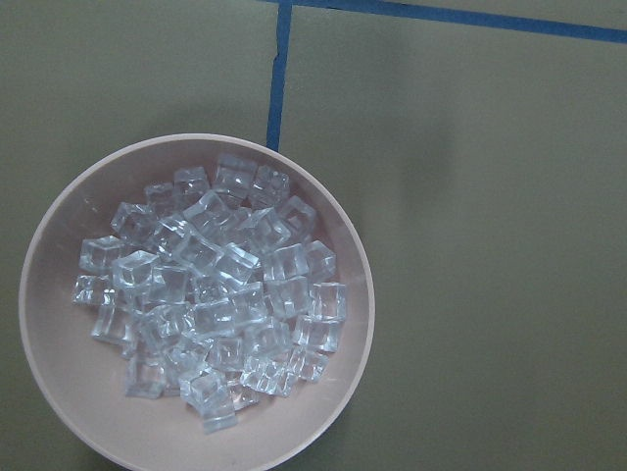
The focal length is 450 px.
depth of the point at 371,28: 34.6 centimetres
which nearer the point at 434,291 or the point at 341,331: the point at 341,331
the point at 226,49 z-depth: 34.3 centimetres
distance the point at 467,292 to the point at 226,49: 26.6 centimetres
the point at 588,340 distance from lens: 36.8 centimetres
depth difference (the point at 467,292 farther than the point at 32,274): 10.2 centimetres
